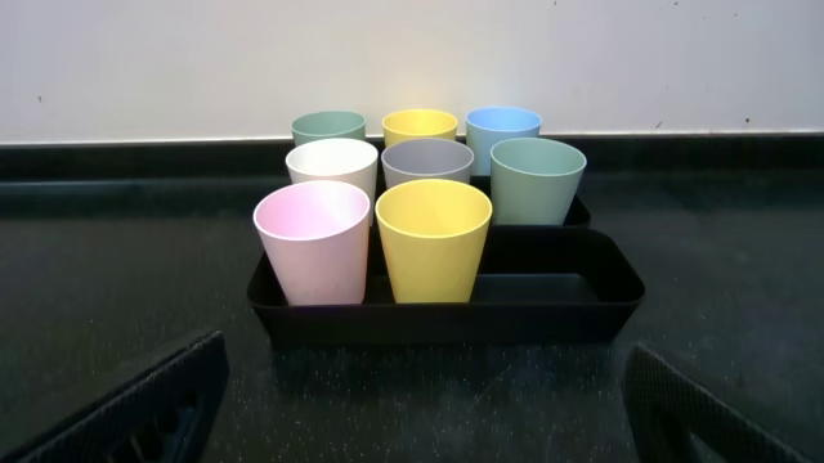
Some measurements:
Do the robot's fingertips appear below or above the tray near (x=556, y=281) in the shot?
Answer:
The robot's fingertips appear below the tray near (x=556, y=281) in the shot.
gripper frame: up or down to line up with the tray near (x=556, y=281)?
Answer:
In the end effector's frame, the vertical direction toward the tray near (x=556, y=281) is down.
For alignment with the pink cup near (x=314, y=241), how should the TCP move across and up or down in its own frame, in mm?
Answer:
Move the gripper 63 millimeters left and 42 millimeters down.
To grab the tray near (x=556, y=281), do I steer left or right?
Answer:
Right for the tray near (x=556, y=281).
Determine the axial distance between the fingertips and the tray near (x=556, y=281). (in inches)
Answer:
The tray near (x=556, y=281) is 8.9 inches ahead.
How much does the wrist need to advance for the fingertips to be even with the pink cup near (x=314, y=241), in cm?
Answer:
It's 14.7 centimeters.
